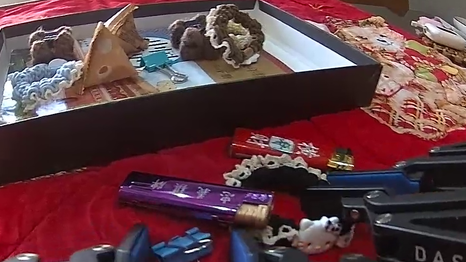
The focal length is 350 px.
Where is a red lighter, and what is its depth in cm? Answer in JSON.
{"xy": [286, 147], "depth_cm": 21.6}
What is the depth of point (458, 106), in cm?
30.7
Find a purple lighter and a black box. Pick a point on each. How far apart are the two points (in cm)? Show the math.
Purple lighter: at (193, 199), depth ≈ 17.2 cm
Black box: at (146, 133), depth ≈ 21.1 cm
Difference in the image plane ≈ 4.5 cm
Depth difference = 21.1 - 17.2 = 3.9 cm
Total distance = √(difference in the image plane² + depth difference²) = √(4.5² + 3.9²) = 6.0 cm
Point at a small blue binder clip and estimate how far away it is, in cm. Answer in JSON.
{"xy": [181, 251], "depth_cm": 15.6}
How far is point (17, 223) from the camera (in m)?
0.17
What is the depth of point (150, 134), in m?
0.21
